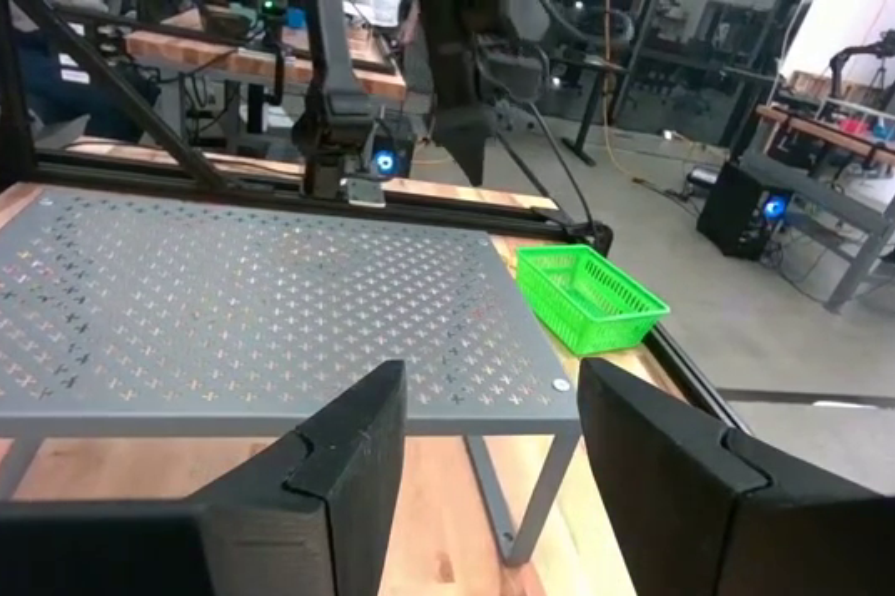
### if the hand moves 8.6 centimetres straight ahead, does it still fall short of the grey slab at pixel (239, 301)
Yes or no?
yes

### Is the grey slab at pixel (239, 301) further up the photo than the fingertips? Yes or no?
Yes.

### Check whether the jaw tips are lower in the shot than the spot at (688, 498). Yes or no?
No.

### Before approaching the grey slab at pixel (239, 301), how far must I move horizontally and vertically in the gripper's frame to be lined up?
Shift 0.128 metres left and 0.052 metres down.

